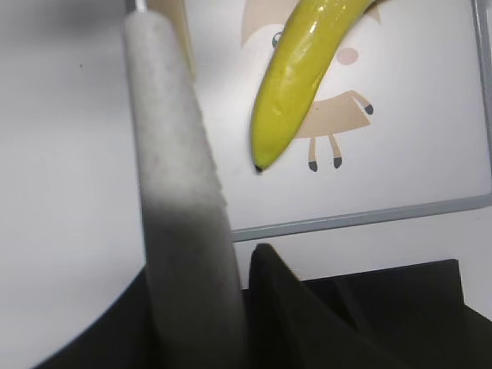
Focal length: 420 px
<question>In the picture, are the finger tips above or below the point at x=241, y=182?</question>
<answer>Below.</answer>
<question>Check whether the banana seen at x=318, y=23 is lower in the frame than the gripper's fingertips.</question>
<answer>No.</answer>
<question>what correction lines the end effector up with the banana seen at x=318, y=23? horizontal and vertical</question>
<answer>Right by 6.3 cm; up by 6.0 cm.</answer>
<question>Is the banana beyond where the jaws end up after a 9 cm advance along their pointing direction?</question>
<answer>Yes.</answer>
